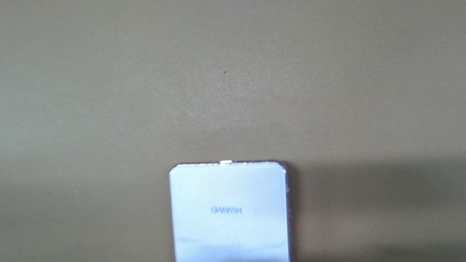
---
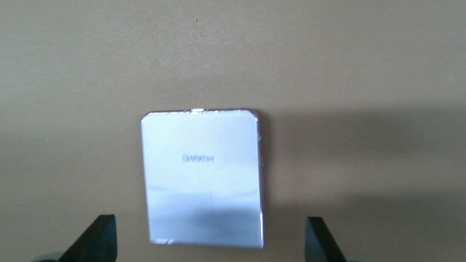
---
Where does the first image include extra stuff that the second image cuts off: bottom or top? Top.
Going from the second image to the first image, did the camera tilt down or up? Up.
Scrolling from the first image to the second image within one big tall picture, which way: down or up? Down.
